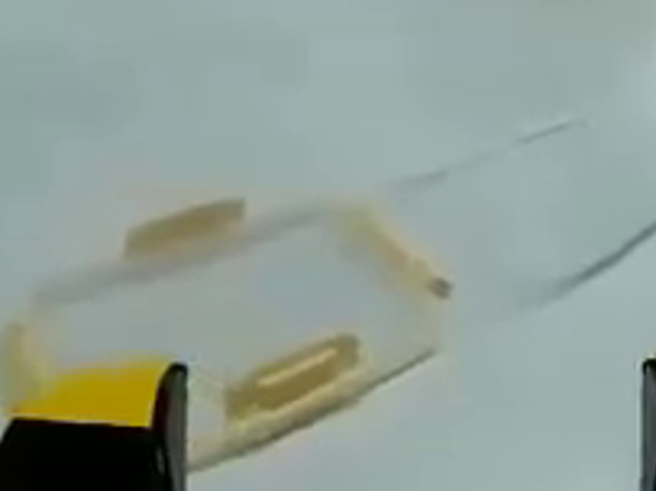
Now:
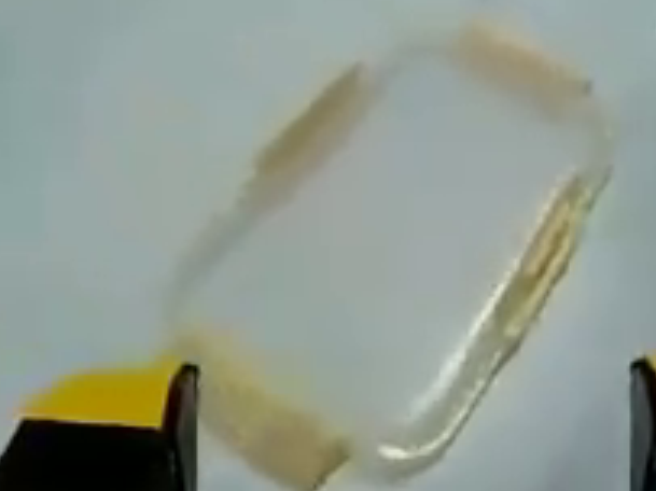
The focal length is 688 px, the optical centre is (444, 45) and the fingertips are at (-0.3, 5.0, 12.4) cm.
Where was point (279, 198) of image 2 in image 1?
[139, 278]
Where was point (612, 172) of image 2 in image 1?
[417, 359]
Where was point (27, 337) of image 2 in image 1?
out of view
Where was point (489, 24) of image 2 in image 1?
[379, 211]
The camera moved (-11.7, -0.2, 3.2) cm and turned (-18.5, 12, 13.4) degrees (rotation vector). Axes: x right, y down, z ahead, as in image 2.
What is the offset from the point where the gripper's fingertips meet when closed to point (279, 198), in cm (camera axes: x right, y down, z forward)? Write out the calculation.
In image 1: (139, 278)
Lens distortion: too large to triangulate
Estimated depth ≈ 24.2 cm
Right of the camera ≈ -6.0 cm
Down from the camera ≈ 5.6 cm
From the fingertips = (right, down, depth) - fingertips = (-6.0, 5.6, 24.2) - (-0.3, 5.0, 12.4) = (-5.7, 0.6, 11.8) cm
Between the fingers? no
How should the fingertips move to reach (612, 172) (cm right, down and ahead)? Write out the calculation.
In image 1: (417, 359)
Lens distortion: significant, but it mostly cancels in the depth
Without the rotation = (417, 359) rotated by (18.5, -12, -13.4) degrees = (323, 137)
Parallax in x = 323 - 612 = -289 px
Pixels from centre = 323 - 444 = -121 px
Depth = (focal length * move right - pixels from centre * move ahead) / parallax = (688 * (-11.7) - (-121) * 3.2) / (-289) = (-8049.6 - (-387.2)) / (-289) = -7662.4 / (-289) = 26.5 cm
Right of the camera ≈ 6.7 cm
Down from the camera ≈ 5.1 cm
From the fingertips = (right, down, depth) - fingertips = (6.7, 5.1, 26.5) - (-0.3, 5.0, 12.4) = (7.0, 0.1, 14.1) cm
Between the fingers? no
